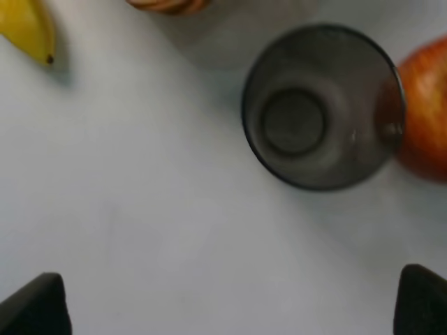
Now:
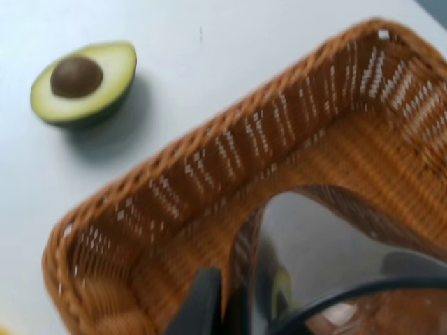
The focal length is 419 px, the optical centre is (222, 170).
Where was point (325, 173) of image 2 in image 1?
out of view
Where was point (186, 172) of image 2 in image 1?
out of view
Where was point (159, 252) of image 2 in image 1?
out of view
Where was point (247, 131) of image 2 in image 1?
out of view
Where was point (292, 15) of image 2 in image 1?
out of view
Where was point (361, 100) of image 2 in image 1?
out of view
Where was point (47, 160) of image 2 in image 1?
out of view
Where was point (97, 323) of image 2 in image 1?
out of view
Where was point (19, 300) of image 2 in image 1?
out of view
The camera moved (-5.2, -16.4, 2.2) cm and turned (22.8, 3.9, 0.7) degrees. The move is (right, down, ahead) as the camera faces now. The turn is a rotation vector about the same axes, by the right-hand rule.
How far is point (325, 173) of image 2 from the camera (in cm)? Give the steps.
Match in image 1: out of view, so can't triangulate
Estimated depth ≈ 32.2 cm
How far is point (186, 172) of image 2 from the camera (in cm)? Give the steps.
Match in image 1: out of view, so can't triangulate
Estimated depth ≈ 27.0 cm
